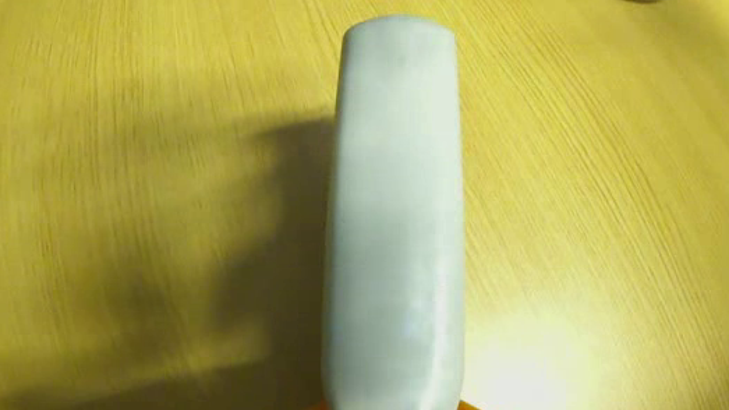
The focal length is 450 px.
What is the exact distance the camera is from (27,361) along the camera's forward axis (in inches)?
5.85

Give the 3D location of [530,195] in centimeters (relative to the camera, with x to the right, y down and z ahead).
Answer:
(7.6, -0.5, 19.4)

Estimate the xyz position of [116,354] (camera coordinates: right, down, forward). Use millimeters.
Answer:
(-104, 71, 156)

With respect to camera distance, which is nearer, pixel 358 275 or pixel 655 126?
pixel 358 275

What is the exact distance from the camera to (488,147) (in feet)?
0.658

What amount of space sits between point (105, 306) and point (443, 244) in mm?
145

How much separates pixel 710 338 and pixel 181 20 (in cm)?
34.5

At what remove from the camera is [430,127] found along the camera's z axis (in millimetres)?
110

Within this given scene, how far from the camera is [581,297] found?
17.9 centimetres

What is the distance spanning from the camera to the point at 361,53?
11.6 cm

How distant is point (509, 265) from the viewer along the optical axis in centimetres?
18.3

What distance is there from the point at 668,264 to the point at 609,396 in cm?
8.1

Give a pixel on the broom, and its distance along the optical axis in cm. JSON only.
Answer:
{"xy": [395, 246], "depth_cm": 10.2}

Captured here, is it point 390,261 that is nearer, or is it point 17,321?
point 390,261

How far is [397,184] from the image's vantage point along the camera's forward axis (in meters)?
0.105

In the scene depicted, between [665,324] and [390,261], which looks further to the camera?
[665,324]

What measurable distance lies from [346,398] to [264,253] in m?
0.091

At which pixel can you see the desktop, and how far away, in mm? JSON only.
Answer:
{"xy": [81, 176], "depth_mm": 176}

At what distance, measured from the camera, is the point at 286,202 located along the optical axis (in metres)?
0.181
